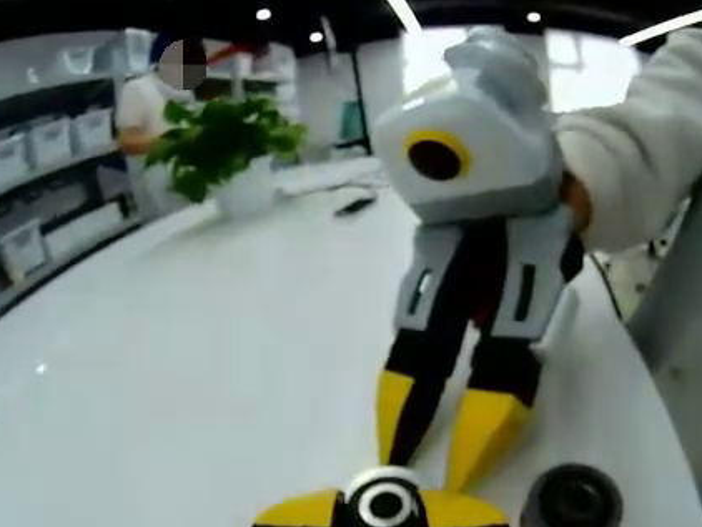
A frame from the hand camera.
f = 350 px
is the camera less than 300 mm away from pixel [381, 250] No
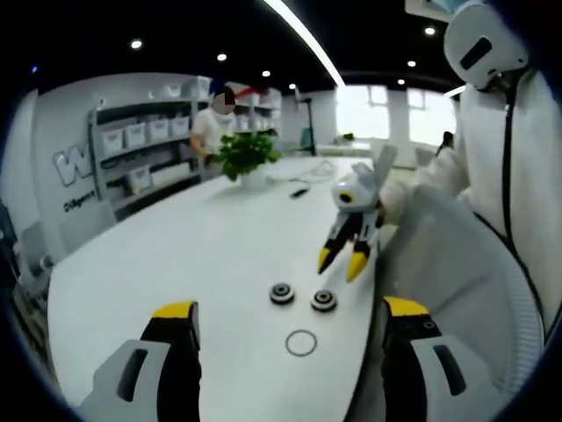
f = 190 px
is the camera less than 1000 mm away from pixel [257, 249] Yes
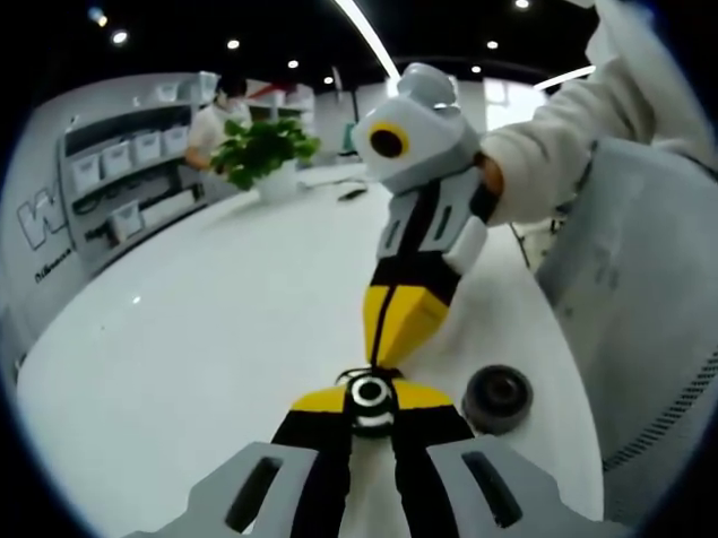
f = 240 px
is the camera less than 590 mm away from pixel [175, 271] Yes
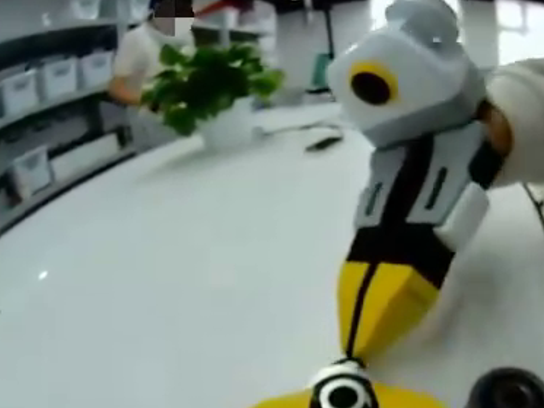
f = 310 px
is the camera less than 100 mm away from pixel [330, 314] No
